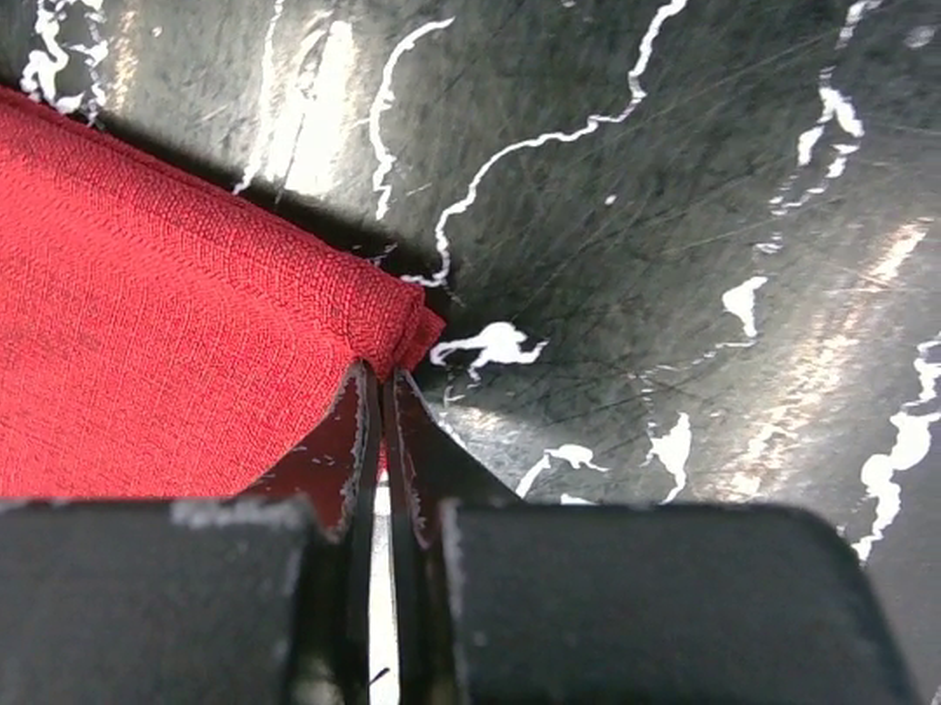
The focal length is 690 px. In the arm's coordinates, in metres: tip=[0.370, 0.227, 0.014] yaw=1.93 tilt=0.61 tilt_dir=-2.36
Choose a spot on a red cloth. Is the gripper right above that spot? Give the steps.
Red cloth: at (63, 317)
Spot straight below the gripper: (387, 376)
Error right in the image ≈ -0.080 m
Error up in the image ≈ 0.010 m
Image right, in the arm's axes = (cos(yaw), sin(yaw)) = (cos(1.93), sin(1.93)) = (-0.352, 0.936)
Image up, in the arm's axes = (-sin(yaw), cos(yaw)) = (-0.936, -0.352)
Move = error right × image right + error up × image up = -0.080 × (-0.352, 0.936) + 0.010 × (-0.936, -0.352) = (0.019, -0.078) m
New position = tip + move = (0.370, 0.227) + (0.019, -0.078) = (0.389, 0.149) m
Distance to move = √(0.019² + (-0.078)²) = 0.080 m
Lined up (within 0.02 m)? 0.080 ≥ 0.02, so no
